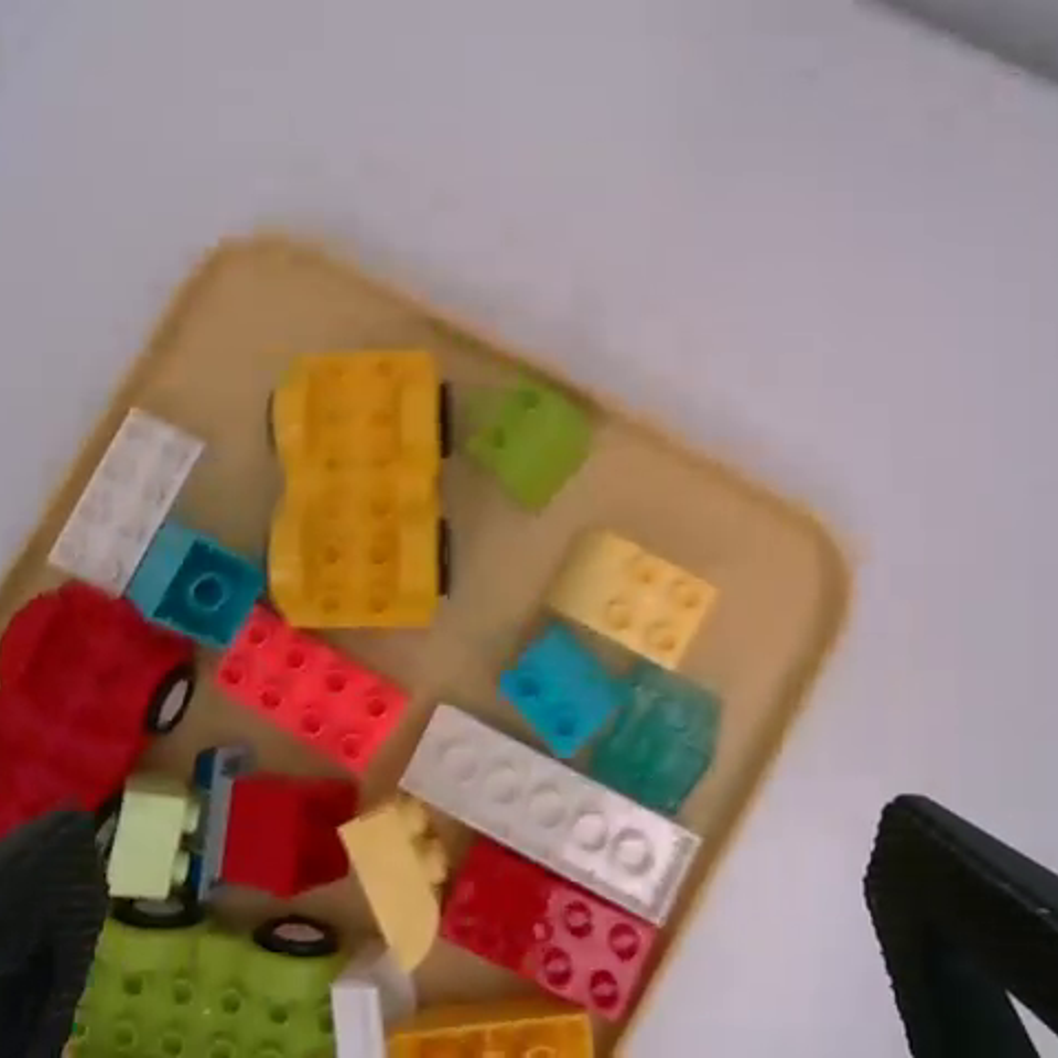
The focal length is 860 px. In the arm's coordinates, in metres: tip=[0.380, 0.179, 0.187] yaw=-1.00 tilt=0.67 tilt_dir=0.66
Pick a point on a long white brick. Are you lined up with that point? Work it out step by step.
Long white brick: pixel (552, 810)
Going straight down, the gripper lands at: (526, 766)
Error right in the image ≈ 0.008 m
Error up in the image ≈ -0.015 m
Image right, in the arm's axes = (cos(yaw), sin(yaw)) = (cos(-1.00), sin(-1.00)) = (0.540, -0.841)
Image up, in the arm's axes = (-sin(yaw), cos(yaw)) = (0.841, 0.540)
Move = error right * image right + error up * image up = 0.008 * (0.540, -0.841) + (-0.015) * (0.841, 0.540) = (-0.008, -0.015) m
Target = tip + move = (0.380, 0.179) + (-0.008, -0.015) = (0.372, 0.164) m
Length of the move = sqrt((-0.008)^2 + (-0.015)^2) = 0.017 m
Lined up (within 0.02 m)? 0.017 < 0.02, so yes
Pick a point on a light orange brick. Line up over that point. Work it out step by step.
Light orange brick: pixel (635, 598)
Going straight down, the gripper lands at: (526, 766)
Error right in the image ≈ 0.038 m
Error up in the image ≈ 0.055 m
Image right, in the arm's axes = (cos(yaw), sin(yaw)) = (cos(-1.00), sin(-1.00)) = (0.540, -0.841)
Image up, in the arm's axes = (-sin(yaw), cos(yaw)) = (0.841, 0.540)
Move = error right * image right + error up * image up = 0.038 * (0.540, -0.841) + 0.055 * (0.841, 0.540) = (0.067, -0.002) m
Target = tip + move = (0.380, 0.179) + (0.067, -0.002) = (0.447, 0.177) m
Length of the move = sqrt(0.067^2 + (-0.002)^2) = 0.067 m
Lined up already (within 0.02 m)? 0.067 >= 0.02, so no
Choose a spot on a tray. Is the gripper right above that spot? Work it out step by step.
Tray: pixel (794, 578)
Going straight down, the gripper lands at: (526, 766)
Error right in the image ≈ 0.097 m
Error up in the image ≈ 0.065 m
Image right, in the arm's axes = (cos(yaw), sin(yaw)) = (cos(-1.00), sin(-1.00)) = (0.540, -0.841)
Image up, in the arm's axes = (-sin(yaw), cos(yaw)) = (0.841, 0.540)
Move = error right * image right + error up * image up = 0.097 * (0.540, -0.841) + 0.065 * (0.841, 0.540) = (0.107, -0.046) m
Target = tip + move = (0.380, 0.179) + (0.107, -0.046) = (0.487, 0.133) m
Length of the move = sqrt(0.107^2 + (-0.046)^2) = 0.116 m
Lined up (within 0.02 m)? 0.116 >= 0.02, so no
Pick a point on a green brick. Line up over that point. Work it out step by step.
Green brick: pixel (530, 437)
Going straight down, the gripper lands at: (526, 766)
Error right in the image ≈ 0.003 m
Error up in the image ≈ 0.110 m
Image right, in the arm's axes = (cos(yaw), sin(yaw)) = (cos(-1.00), sin(-1.00)) = (0.540, -0.841)
Image up, in the arm's axes = (-sin(yaw), cos(yaw)) = (0.841, 0.540)
Move = error right * image right + error up * image up = 0.003 * (0.540, -0.841) + 0.110 * (0.841, 0.540) = (0.094, 0.057) m
Target = tip + move = (0.380, 0.179) + (0.094, 0.057) = (0.474, 0.236) m
Length of the move = sqrt(0.094^2 + 0.057^2) = 0.110 m
Lined up already (within 0.02 m)? 0.110 >= 0.02, so no
